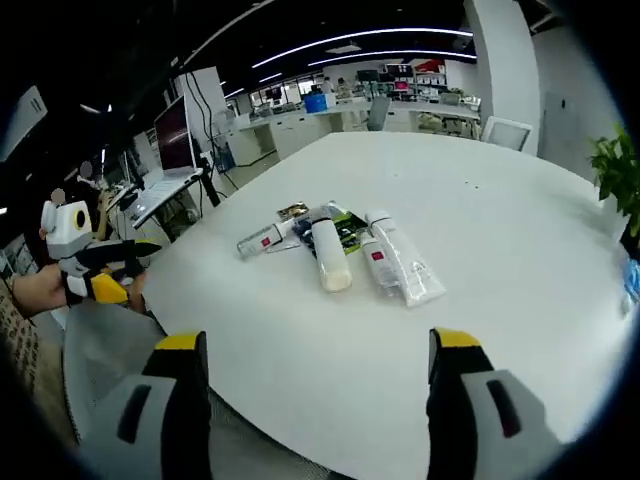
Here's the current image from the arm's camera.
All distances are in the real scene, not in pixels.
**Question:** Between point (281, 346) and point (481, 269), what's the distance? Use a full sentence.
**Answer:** Taking depth into account, point (281, 346) and point (481, 269) are 11.9 inches apart.

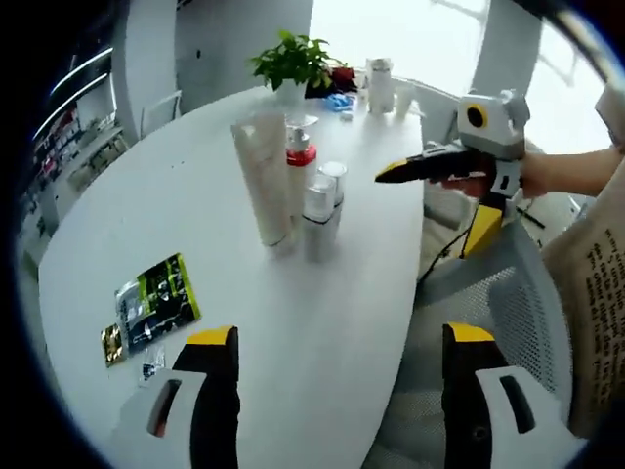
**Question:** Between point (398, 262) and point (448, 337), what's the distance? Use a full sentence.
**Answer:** Taking depth into account, point (398, 262) and point (448, 337) are 8.2 inches apart.

